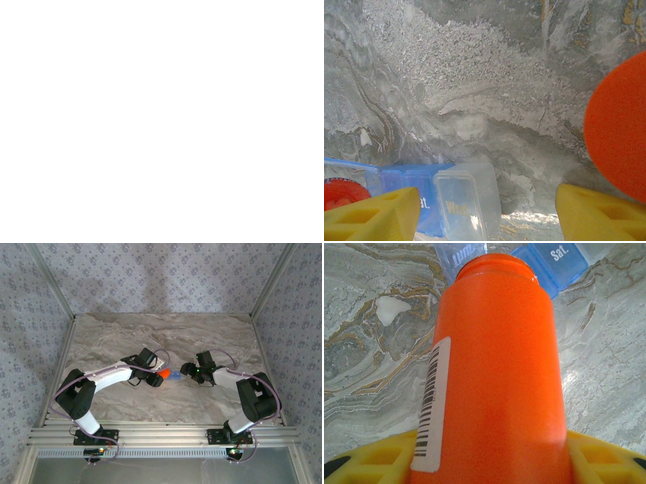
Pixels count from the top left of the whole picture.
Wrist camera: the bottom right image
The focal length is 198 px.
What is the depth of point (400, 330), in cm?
13.2
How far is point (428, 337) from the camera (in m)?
0.14
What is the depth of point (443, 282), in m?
0.14
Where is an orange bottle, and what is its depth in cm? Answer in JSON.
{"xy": [495, 368], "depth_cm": 5.9}
